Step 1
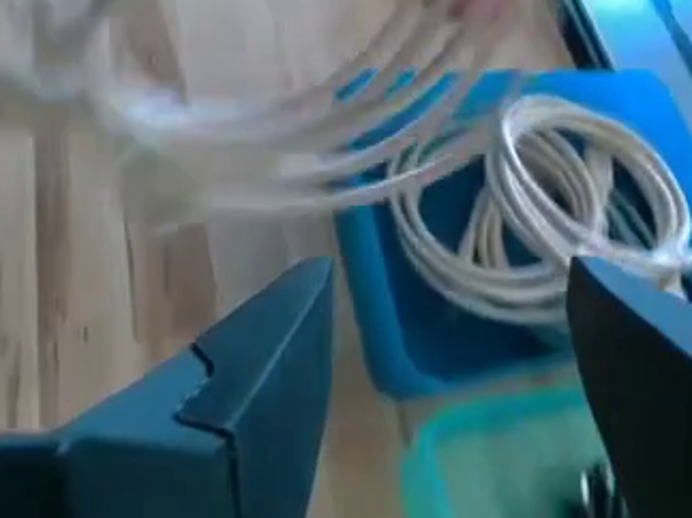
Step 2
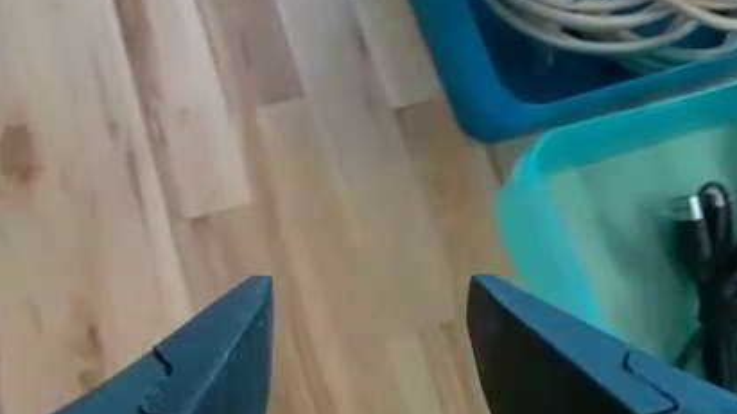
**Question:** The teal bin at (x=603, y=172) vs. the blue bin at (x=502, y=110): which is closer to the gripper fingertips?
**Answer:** the blue bin

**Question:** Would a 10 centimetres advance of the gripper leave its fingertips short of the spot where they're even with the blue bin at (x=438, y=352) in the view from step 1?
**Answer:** yes

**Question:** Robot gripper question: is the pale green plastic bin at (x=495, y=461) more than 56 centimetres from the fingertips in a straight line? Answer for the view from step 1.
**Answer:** no

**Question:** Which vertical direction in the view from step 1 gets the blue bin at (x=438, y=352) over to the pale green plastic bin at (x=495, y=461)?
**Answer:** down

